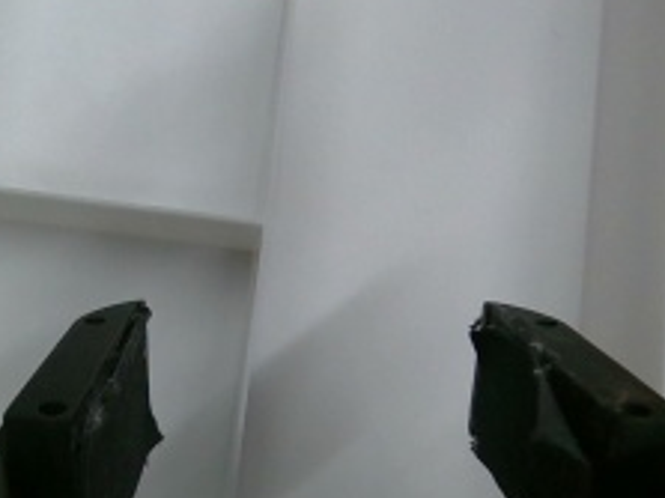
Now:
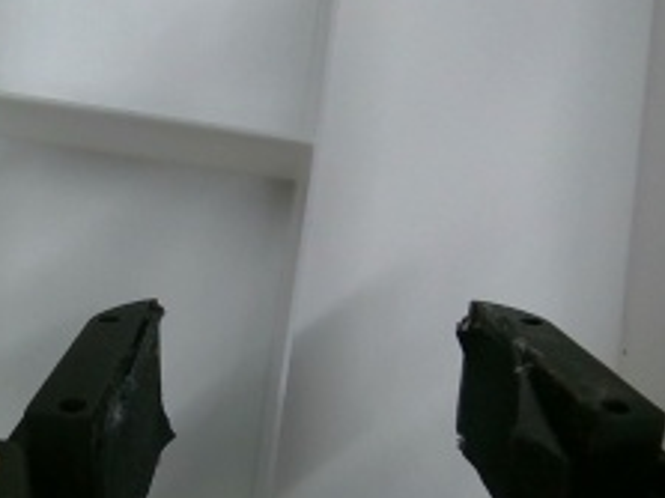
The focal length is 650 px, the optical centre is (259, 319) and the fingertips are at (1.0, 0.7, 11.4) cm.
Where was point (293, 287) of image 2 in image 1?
[250, 332]
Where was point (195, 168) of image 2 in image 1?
[155, 242]
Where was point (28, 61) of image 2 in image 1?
out of view
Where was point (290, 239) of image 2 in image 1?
[247, 299]
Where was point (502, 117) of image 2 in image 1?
[454, 174]
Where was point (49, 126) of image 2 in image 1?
[11, 212]
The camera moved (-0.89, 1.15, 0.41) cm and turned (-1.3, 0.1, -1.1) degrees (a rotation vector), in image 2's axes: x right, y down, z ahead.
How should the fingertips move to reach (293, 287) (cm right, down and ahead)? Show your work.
Match in image 1: (250, 332)
Lens distortion: small
With the camera's turn undone = (250, 332) rotated by (1.3, -0.1, 1.1) degrees = (249, 317)
Shift in x = 249 − 293 = -44 px
Pixels from centre = 249 − 259 = -10 px
Depth = (focal length × move right − pixels from centre × move ahead) ÷ shift = (650 × (-0.89) − (-10) × 0.41) ÷ (-44) = (-578.5 − (-4.1)) ÷ (-44) = -574.4 ÷ (-44) = 13.1 cm
Right of the camera = (x − centre x) × depth ÷ focal length = (293 − 259) × 13.1 ÷ 650 = 0.7 cm
Down from the camera = (y − centre y) × depth ÷ focal length = (287 − 319) × 13.1 ÷ 650 = -0.6 cm
From the fingertips = (right, down, depth) − fingertips = (0.7, -0.6, 13.1) − (1.0, 0.7, 11.4) = (-0.3, -1.3, 1.7) cm
Between the fingers? no
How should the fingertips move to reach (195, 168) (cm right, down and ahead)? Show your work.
Match in image 1: (155, 242)
Lens distortion: small
With the camera's turn undone = (155, 242) rotated by (1.3, -0.1, 1.1) degrees = (155, 225)
Shift in y = 225 − 168 = 57 px
Pixels from centre = 225 − 319 = -94 px
Depth = (focal length × move down − pixels from centre × move ahead) ÷ shift = (650 × 1.15 − (-94) × 0.41) ÷ 57 = (747.5 − (-38.54)) ÷ 57 = 786.04 ÷ 57 = 13.8 cm
Right of the camera = (x − centre x) × depth ÷ focal length = (195 − 259) × 13.8 ÷ 650 = -1.4 cm
Down from the camera = (y − centre y) × depth ÷ focal length = (168 − 319) × 13.8 ÷ 650 = -3.2 cm
From the fingertips = (right, down, depth) − fingertips = (-1.4, -3.2, 13.8) − (1.0, 0.7, 11.4) = (-2.4, -3.9, 2.4) cm
Between the fingers? no
